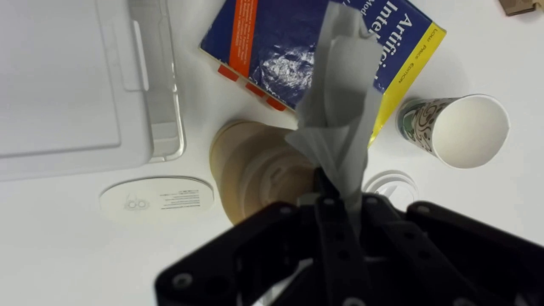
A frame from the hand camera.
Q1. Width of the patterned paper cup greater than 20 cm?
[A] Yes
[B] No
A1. [B] No

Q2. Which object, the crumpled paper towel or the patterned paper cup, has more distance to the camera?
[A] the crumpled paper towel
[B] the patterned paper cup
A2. [B] the patterned paper cup

